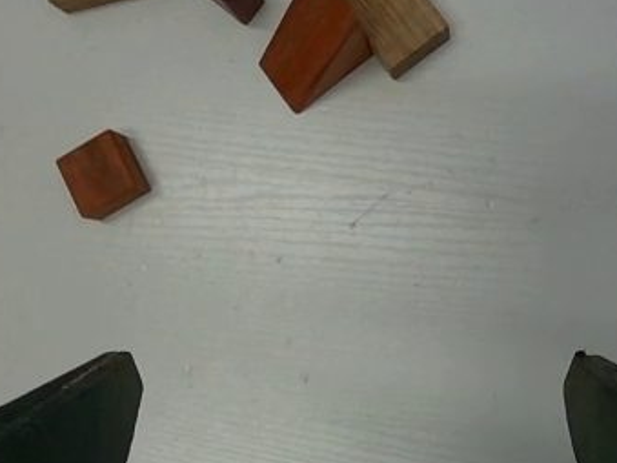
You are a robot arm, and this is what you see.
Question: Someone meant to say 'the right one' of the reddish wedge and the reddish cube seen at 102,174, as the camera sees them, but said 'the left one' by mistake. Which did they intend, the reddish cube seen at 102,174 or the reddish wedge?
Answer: The reddish wedge.

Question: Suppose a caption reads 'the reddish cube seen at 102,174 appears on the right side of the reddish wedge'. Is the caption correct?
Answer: No.

